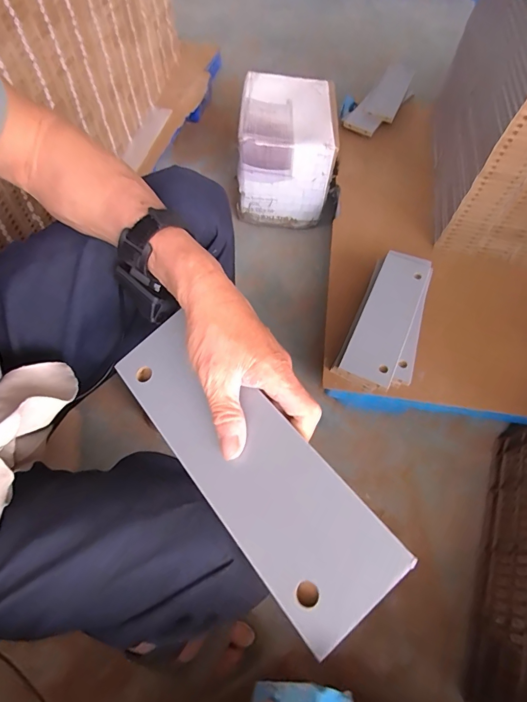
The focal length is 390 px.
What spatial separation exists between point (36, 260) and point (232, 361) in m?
0.257

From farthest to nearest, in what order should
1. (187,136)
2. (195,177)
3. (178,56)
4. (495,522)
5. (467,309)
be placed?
(187,136) → (178,56) → (467,309) → (495,522) → (195,177)

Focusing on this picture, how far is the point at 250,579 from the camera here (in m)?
0.272

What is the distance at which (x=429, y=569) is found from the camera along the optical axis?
26.17 inches

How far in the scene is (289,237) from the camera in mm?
1041

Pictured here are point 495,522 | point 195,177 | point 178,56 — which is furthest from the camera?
point 178,56

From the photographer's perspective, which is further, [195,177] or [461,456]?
[461,456]

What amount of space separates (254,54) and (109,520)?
1.721 meters

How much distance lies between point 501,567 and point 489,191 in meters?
0.660

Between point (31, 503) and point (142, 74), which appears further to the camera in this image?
point (142, 74)

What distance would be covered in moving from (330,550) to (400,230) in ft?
2.701

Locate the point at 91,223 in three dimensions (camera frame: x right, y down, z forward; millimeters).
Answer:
(-155, -115, 351)

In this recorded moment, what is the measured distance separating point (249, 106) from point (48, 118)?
685mm

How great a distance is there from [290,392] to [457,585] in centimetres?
59.3

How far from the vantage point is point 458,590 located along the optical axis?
2.114 ft

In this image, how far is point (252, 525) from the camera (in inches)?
10.64

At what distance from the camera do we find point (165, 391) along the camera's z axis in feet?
1.083

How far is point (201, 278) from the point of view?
298 mm

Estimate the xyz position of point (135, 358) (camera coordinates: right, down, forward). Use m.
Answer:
(-0.114, 0.007, 0.346)

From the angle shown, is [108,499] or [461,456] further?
[461,456]

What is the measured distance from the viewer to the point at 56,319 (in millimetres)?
419

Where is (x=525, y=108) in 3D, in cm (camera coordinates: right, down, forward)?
(39.7, -36.8, 58.9)

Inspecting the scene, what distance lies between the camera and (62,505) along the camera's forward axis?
0.307m
